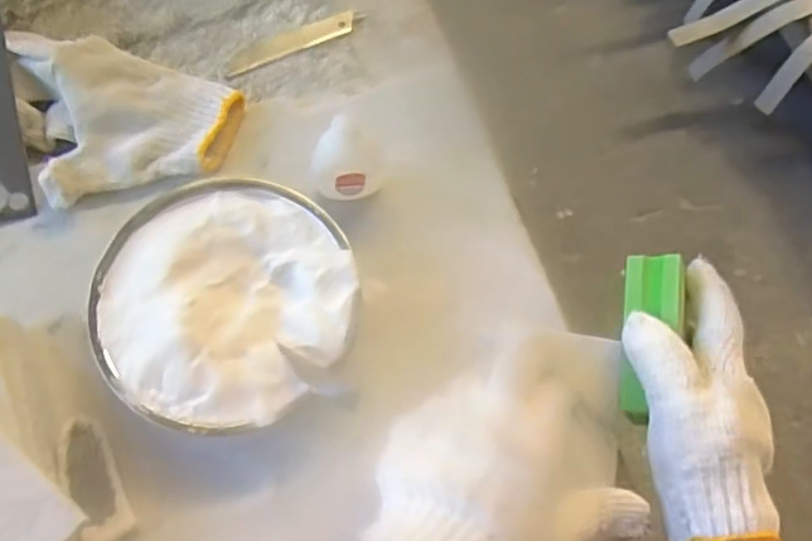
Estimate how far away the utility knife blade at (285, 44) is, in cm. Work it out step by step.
Edge pixels: (227, 67), (363, 14)
Real size ~ 10.5 cm
Size in the image = sqrt((363 - 227)**2 + (67 - 14)**2) = 146 px
Focal length ~ 710 px
Distance from the camera = focal length * real size / size in the image = 710 * 10.5 / 146 = 51.1 cm
